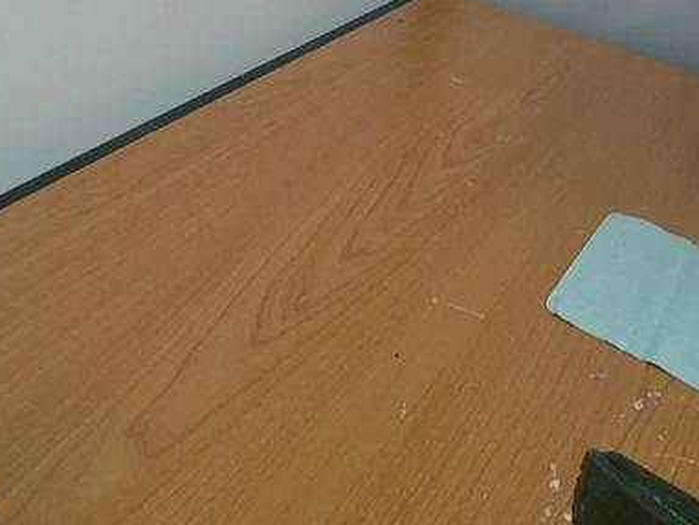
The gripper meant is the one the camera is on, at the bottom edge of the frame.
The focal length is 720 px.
<question>Determine the axial distance between the fingertips and the light blue cleaning cloth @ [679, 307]. (in cm) Answer in JSON.</question>
<answer>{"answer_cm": 32.5}</answer>
<question>Give the lateral move that would center the gripper on the light blue cleaning cloth. (in cm) Answer in JSON. Count right as positive.</question>
<answer>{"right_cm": 25.8}</answer>
